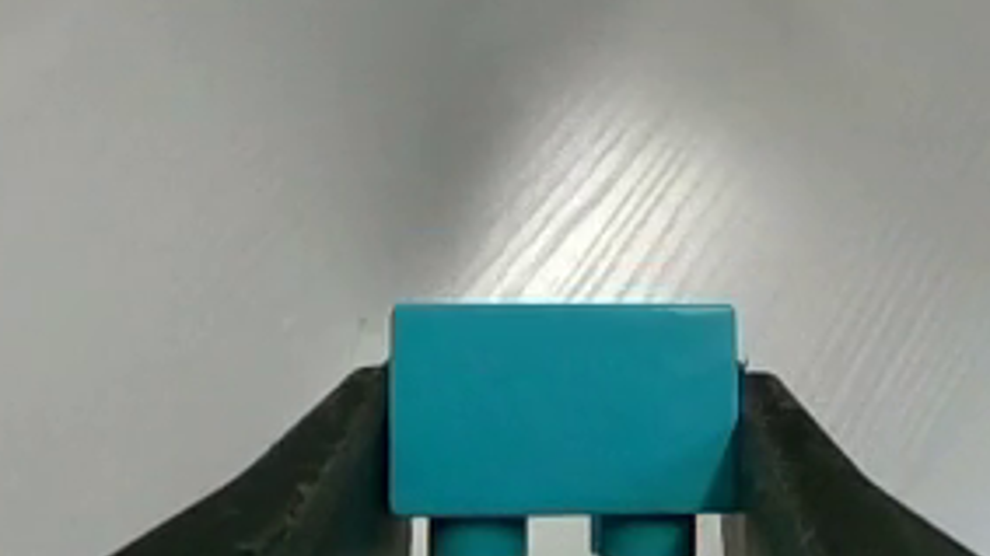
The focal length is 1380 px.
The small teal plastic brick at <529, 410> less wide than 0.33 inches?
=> No.
